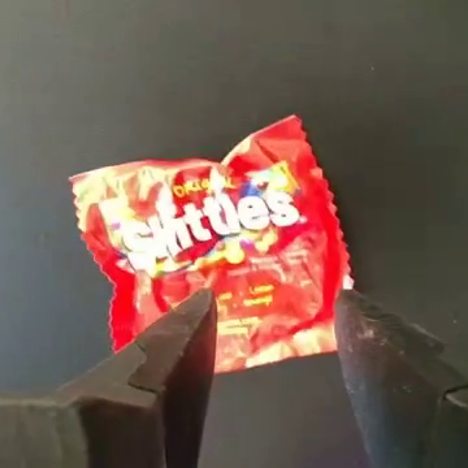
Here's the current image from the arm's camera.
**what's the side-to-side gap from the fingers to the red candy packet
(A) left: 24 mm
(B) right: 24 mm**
A

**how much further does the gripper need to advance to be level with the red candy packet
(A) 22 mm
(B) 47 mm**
A

